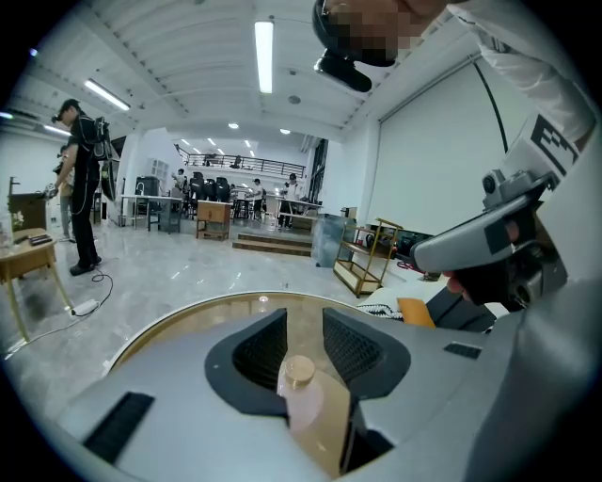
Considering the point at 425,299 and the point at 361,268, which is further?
the point at 361,268

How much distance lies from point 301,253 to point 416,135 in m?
2.435

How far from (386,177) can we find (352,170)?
2.518 feet

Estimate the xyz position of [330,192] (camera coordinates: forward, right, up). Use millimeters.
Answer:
(3301, 688, 1142)

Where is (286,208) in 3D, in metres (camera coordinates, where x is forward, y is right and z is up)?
(3.499, -0.394, 0.783)

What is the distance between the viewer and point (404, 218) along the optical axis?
1398 mm

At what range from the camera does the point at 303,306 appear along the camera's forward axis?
441 mm

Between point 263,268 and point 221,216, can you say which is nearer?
point 263,268

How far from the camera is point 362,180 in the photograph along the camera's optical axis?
200.2 centimetres

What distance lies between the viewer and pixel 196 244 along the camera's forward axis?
2116 mm

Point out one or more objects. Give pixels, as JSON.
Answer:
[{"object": "beige cap", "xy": [298, 370]}, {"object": "small table", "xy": [23, 259]}, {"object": "backpack rig", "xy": [101, 140]}]

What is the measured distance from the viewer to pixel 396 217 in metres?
1.523

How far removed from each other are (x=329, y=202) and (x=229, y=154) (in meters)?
5.211

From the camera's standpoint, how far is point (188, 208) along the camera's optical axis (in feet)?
10.415

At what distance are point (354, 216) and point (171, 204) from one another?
3743mm

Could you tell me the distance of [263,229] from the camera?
3279mm

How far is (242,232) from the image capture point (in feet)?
9.278

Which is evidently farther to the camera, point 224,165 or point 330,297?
point 224,165
